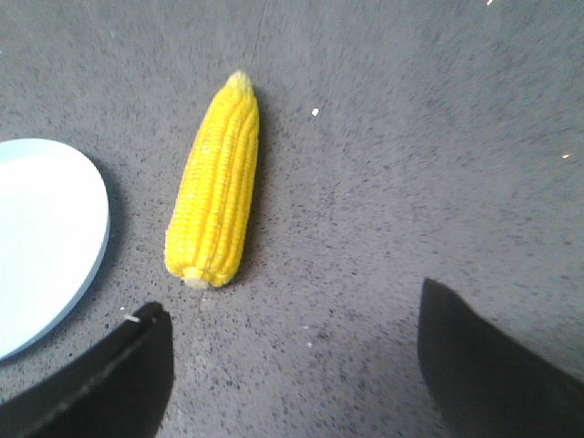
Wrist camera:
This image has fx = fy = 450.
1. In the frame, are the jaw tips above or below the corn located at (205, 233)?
Below.
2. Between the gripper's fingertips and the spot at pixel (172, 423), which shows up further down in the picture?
The spot at pixel (172, 423).
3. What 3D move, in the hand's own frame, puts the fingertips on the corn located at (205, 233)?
Left: 0.056 metres, down: 0.041 metres, forward: 0.157 metres.
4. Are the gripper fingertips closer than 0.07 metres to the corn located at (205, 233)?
No.
